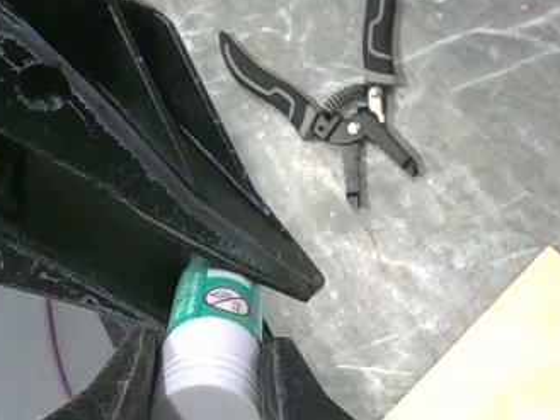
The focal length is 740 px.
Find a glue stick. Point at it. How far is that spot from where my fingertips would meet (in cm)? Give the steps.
Where the fingertips would meet: pixel (219, 348), depth ≈ 14.9 cm
Glue stick: pixel (206, 393), depth ≈ 12.5 cm
Ahead = object depth - fingertip depth = 12.5 - 14.9 = -2.4 cm
Right of the fingertips ≈ -0.1 cm
Down from the fingertips ≈ 0.5 cm
Total distance = √(ahead² + right² + down²) = √((-2.4)² + (-0.1)² + 0.5²) = 2.5 cm
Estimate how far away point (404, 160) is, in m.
0.450
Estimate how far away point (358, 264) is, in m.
0.472
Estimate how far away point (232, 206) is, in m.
0.158
